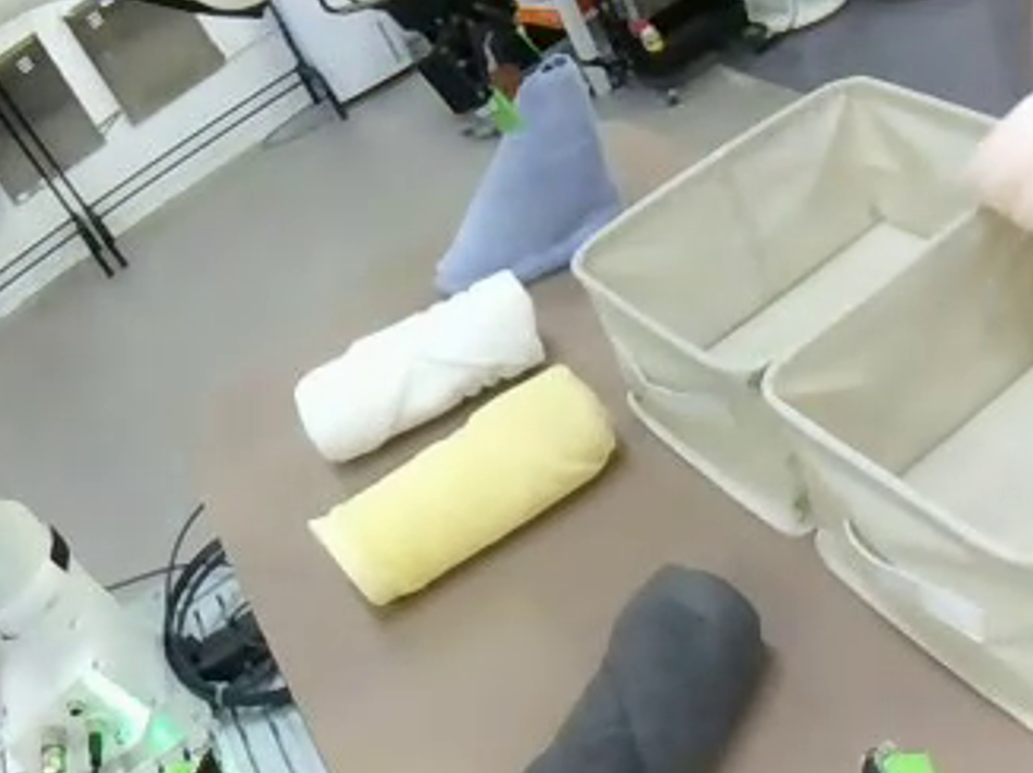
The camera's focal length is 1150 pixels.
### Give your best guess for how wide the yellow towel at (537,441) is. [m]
~0.080 meters

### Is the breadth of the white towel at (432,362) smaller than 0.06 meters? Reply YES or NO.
NO

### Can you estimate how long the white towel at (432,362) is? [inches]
~8.2 inches

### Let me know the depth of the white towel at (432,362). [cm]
~93.1 centimeters

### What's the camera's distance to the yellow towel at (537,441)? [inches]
~31.3 inches

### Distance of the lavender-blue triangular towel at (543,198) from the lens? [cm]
~101.2 centimeters

